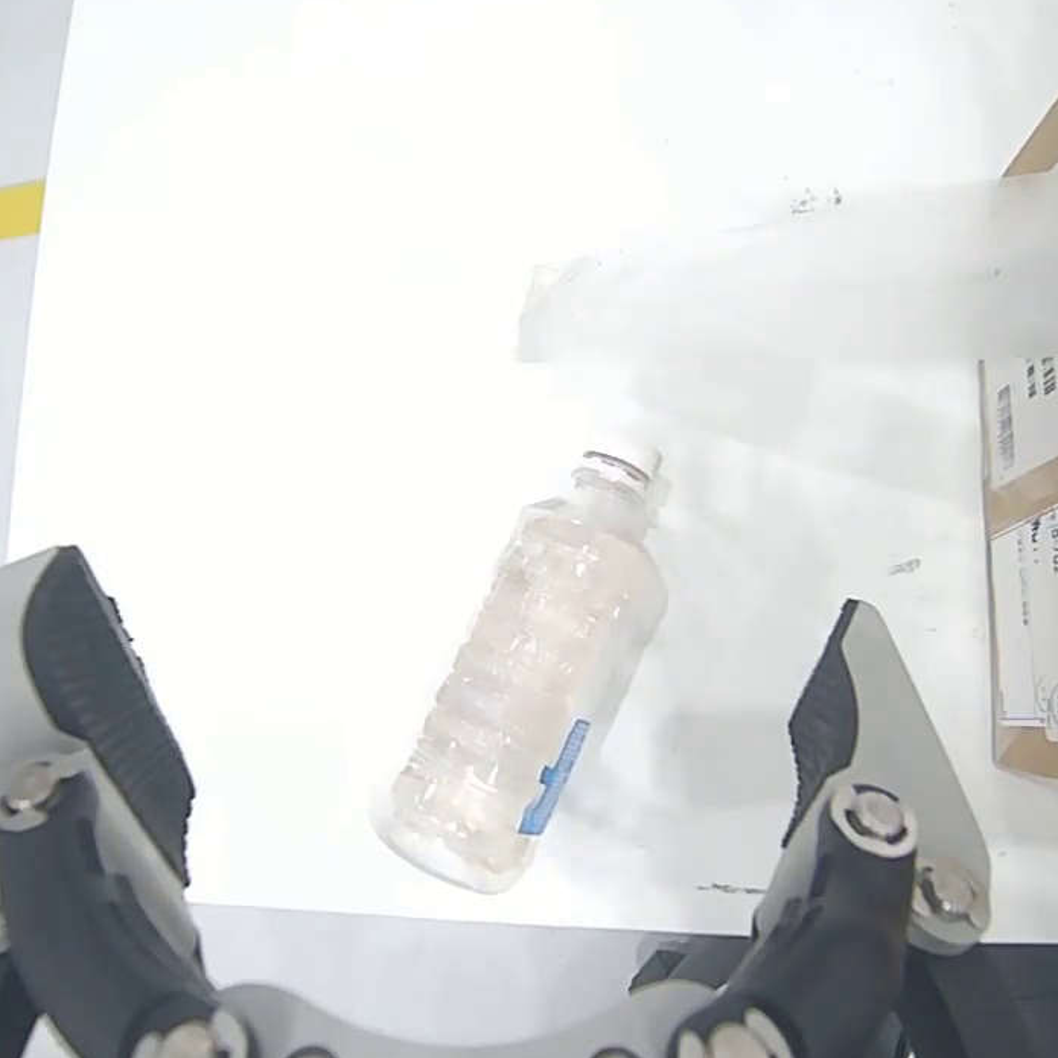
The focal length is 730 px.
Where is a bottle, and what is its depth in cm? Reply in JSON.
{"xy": [541, 673], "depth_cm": 26.5}
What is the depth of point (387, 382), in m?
0.353
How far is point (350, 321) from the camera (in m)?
0.361
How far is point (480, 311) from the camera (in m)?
0.349
